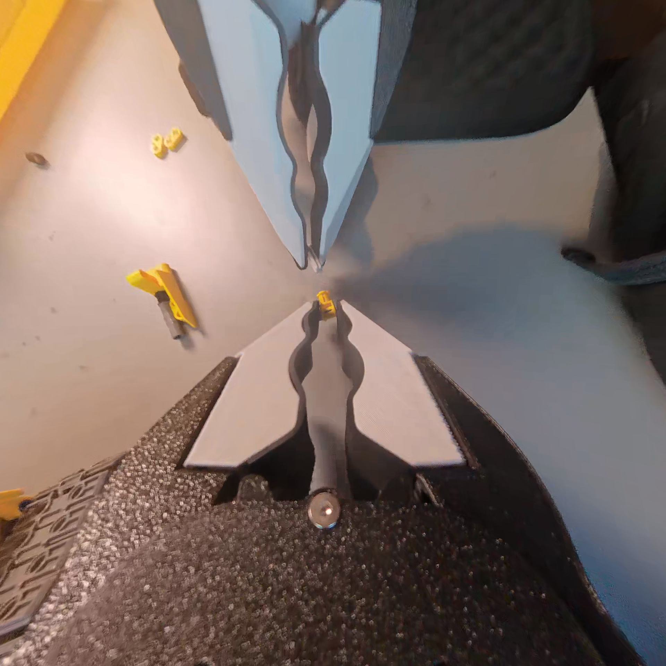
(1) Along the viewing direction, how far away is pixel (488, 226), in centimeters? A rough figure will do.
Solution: roughly 16 cm
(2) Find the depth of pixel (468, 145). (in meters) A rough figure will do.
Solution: roughly 0.17 m
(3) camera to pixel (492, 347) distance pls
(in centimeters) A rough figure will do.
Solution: roughly 15 cm
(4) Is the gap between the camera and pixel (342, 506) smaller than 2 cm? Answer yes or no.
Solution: no
